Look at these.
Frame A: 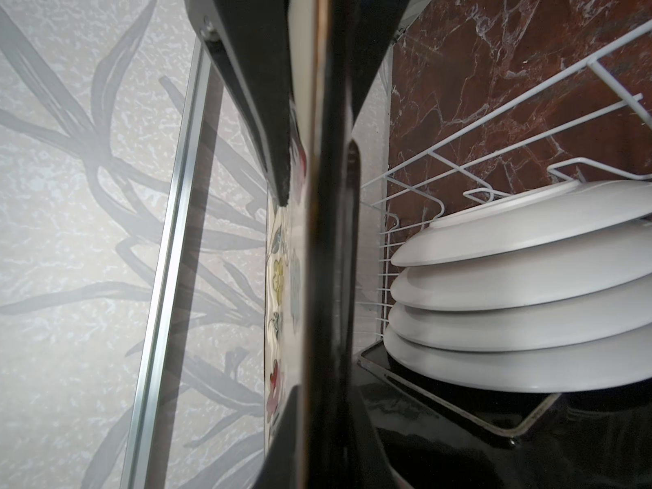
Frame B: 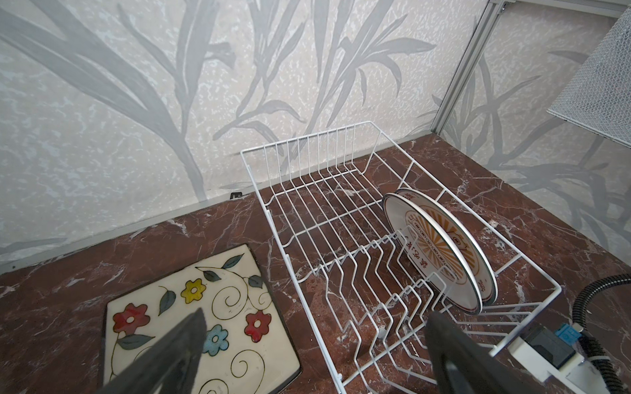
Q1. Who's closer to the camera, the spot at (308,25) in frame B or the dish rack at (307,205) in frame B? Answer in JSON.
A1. {"result": "spot at (308,25) in frame B"}

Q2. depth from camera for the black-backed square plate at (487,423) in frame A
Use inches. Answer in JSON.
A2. {"result_in": 5.4}

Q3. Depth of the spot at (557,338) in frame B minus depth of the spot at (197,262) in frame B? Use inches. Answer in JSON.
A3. {"result_in": -5.6}

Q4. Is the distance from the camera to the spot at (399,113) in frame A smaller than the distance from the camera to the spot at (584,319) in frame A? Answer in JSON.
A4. {"result": false}

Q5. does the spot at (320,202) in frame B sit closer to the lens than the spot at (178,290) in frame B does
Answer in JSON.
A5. {"result": false}

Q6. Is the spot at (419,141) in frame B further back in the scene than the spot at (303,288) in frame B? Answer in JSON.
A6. {"result": true}

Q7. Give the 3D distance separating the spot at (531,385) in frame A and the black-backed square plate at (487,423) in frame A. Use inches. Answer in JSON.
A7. {"result_in": 1.2}

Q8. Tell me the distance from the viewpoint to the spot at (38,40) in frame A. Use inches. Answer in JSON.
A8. {"result_in": 16.2}

